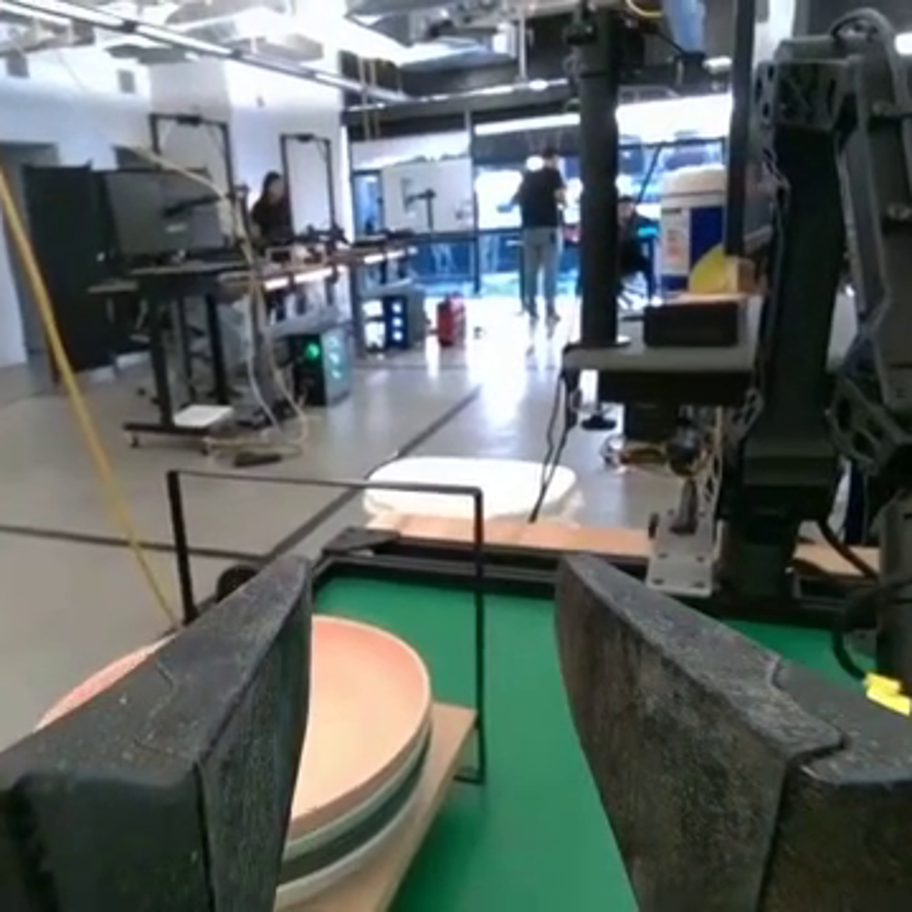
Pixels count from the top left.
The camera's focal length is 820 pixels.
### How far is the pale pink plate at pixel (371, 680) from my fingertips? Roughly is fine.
13 in.

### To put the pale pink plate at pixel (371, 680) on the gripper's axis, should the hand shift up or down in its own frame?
Down.

